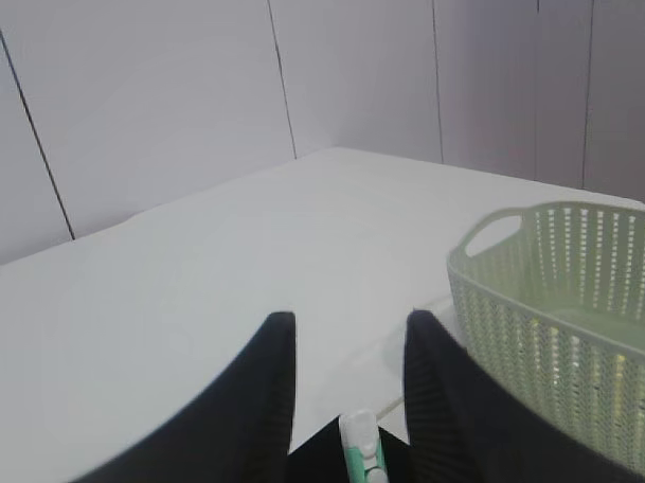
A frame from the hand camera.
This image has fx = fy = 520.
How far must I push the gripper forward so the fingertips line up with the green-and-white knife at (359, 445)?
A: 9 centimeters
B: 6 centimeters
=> B
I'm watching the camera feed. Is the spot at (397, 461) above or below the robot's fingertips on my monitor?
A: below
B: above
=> A
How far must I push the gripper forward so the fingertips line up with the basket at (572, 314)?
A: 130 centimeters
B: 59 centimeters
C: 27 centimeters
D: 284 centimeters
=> C
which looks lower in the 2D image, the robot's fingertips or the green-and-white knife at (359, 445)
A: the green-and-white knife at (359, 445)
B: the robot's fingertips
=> A
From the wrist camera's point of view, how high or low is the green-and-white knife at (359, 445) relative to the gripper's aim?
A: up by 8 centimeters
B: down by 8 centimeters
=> B
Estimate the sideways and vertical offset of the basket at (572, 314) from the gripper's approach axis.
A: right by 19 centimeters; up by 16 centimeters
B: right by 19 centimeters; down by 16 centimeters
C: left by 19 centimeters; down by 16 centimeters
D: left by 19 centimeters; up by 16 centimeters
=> B
